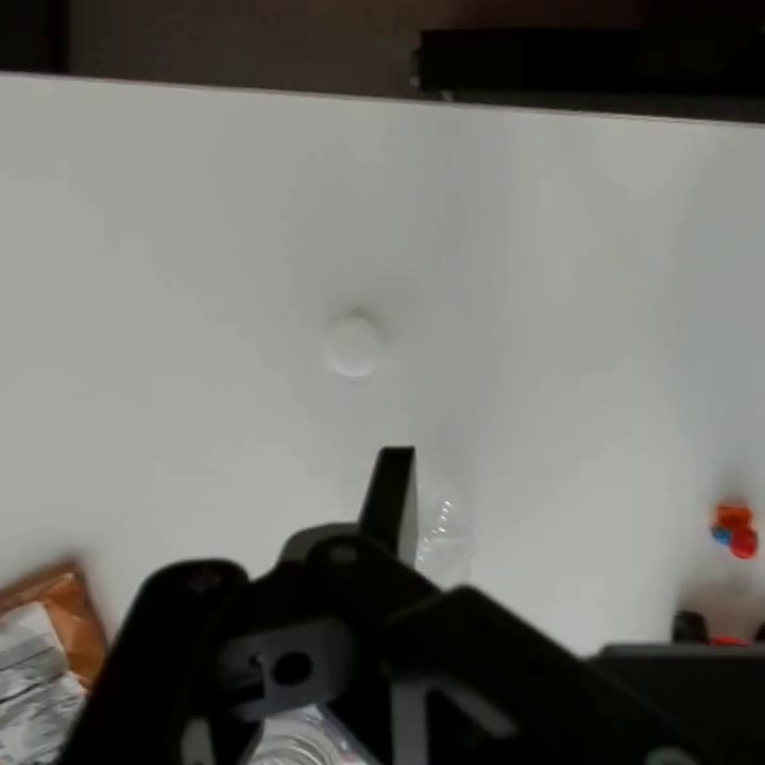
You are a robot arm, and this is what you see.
Am I right that the white cap is wider than 0.02 m? Yes.
